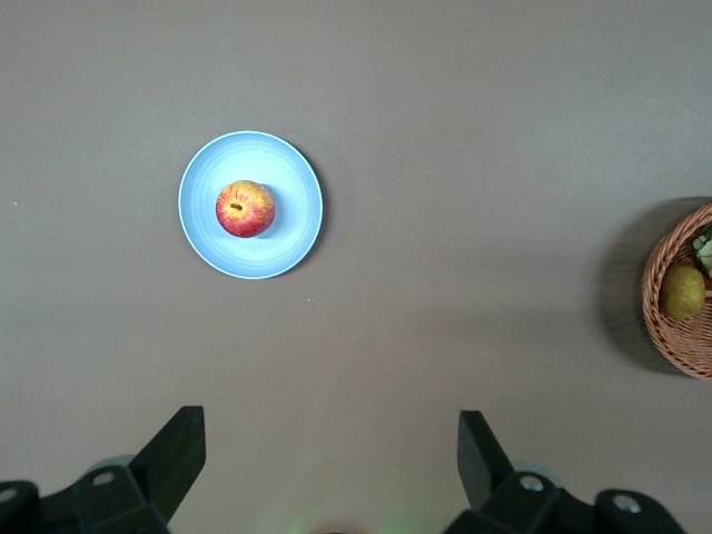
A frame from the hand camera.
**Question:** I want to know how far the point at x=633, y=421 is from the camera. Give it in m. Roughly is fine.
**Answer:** Somewhere near 0.62 m.

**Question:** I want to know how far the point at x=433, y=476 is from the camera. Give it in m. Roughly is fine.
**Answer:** Somewhere near 0.65 m.

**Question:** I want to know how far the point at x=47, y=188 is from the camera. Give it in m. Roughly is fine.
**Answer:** Somewhere near 0.62 m.

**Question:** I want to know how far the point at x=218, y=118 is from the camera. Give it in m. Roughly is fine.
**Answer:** Somewhere near 0.59 m.

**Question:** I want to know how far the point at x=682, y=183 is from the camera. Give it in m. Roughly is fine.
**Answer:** Somewhere near 0.56 m.

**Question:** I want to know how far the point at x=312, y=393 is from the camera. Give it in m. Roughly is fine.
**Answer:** Somewhere near 0.64 m.

